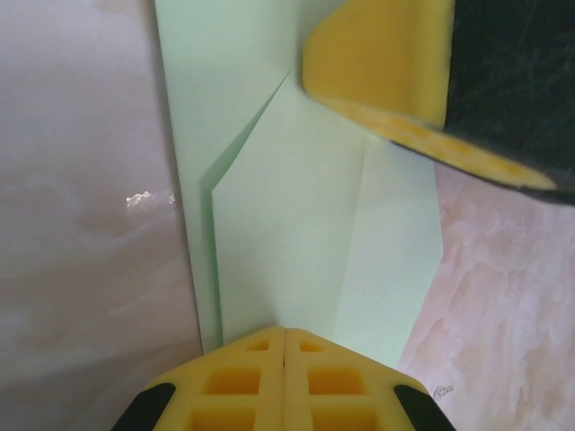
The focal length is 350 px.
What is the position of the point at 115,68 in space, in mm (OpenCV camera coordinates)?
(-33, -30, 70)

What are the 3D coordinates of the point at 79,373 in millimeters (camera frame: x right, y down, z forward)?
(-41, 31, 71)

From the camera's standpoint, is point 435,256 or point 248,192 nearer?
point 248,192

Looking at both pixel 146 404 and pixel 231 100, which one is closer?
pixel 146 404

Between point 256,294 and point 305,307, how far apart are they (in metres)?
0.017

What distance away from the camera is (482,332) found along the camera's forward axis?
0.155 meters

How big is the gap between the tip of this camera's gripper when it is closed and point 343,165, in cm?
5.4

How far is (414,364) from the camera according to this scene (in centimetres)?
12.9

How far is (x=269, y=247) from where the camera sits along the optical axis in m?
0.092

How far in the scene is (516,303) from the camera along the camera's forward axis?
170 mm

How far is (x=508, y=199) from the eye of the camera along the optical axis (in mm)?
158

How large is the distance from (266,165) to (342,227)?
3.1 cm

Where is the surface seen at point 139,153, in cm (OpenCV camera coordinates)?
(-3.0, -1.4, 7.4)

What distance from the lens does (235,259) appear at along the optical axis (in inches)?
3.43

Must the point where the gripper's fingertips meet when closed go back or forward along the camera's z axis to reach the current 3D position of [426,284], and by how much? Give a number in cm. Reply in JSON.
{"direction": "forward", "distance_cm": 3.6}

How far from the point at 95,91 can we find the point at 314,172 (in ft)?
0.183

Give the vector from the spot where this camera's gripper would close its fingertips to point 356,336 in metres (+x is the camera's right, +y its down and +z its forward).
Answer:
(0.023, 0.003, 0.018)

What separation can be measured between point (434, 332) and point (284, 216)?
3.29 inches

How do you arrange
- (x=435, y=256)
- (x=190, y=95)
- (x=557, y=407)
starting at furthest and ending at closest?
1. (x=557, y=407)
2. (x=435, y=256)
3. (x=190, y=95)

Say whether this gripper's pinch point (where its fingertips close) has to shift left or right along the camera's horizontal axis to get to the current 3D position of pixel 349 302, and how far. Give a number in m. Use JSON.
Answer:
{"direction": "right", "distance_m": 0.020}

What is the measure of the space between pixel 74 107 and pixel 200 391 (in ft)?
0.191

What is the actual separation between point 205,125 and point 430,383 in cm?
12.7

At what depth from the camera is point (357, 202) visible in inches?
4.24

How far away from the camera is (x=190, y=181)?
0.262 ft

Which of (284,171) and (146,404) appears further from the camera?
(284,171)

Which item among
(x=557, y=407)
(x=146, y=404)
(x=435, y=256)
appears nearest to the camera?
(x=146, y=404)

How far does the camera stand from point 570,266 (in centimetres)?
20.4
